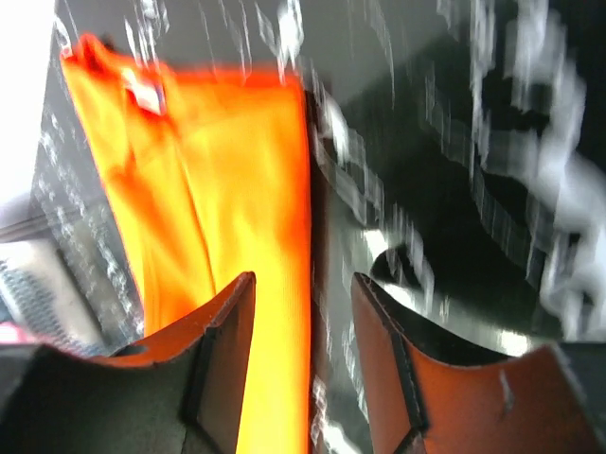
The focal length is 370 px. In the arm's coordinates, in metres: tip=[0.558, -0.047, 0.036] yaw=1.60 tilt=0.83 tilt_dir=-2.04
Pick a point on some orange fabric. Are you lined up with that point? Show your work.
Orange fabric: at (204, 179)
Where the gripper would land if it went straight down: (336, 257)
Error right in the picture ≈ -0.075 m
Error up in the picture ≈ 0.020 m
Picture right, in the arm's axes = (cos(yaw), sin(yaw)) = (cos(1.60), sin(1.60)) = (-0.029, 1.000)
Picture up, in the arm's axes = (-sin(yaw), cos(yaw)) = (-1.000, -0.029)
Move = error right × picture right + error up × picture up = -0.075 × (-0.029, 1.000) + 0.020 × (-1.000, -0.029) = (-0.018, -0.076) m
Goal = tip + move = (0.558, -0.047) + (-0.018, -0.076) = (0.540, -0.123) m
Distance to move = √((-0.018)² + (-0.076)²) = 0.078 m
Lined up (within 0.02 m)? 0.078 ≥ 0.02, so no
